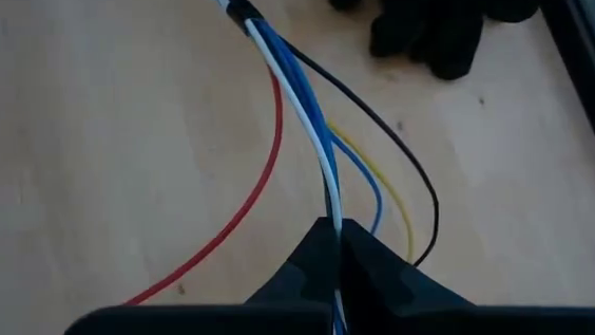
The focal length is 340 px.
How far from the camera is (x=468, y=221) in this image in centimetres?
24.7

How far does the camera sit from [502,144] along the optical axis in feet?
0.88

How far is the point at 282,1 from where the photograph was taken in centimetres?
25.7

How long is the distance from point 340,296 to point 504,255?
0.692ft

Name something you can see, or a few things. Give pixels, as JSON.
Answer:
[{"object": "wires", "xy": [322, 143]}]

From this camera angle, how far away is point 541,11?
0.30 meters

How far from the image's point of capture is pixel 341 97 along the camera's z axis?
0.25m

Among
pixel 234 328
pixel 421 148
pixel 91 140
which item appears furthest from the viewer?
pixel 421 148

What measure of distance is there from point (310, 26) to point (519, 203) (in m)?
0.21

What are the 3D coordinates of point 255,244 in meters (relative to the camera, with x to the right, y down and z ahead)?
(-0.026, 0.048, 0.216)

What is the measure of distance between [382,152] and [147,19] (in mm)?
185

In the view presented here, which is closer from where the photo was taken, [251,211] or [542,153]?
[251,211]

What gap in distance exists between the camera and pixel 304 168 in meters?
0.23

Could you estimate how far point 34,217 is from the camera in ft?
0.65

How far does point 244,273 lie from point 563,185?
0.26 m

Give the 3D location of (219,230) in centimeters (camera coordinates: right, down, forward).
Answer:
(-4.8, 3.9, 21.4)

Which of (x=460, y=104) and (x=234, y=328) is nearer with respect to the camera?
(x=234, y=328)

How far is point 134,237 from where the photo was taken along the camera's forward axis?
0.671 feet
